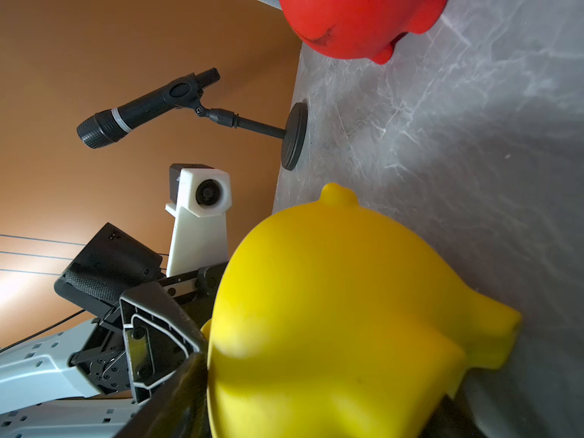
<question>how far sideways is the red piggy bank from the tool tip
Give it in cm.</question>
<answer>Approximately 2.7 cm to the right.</answer>
<question>The red piggy bank: still ahead of the fingertips after they advance 7.2 cm in the direction they face?</question>
<answer>Yes</answer>
<question>up or down in the picture so the gripper points at the red piggy bank</question>
<answer>In the picture, up.</answer>
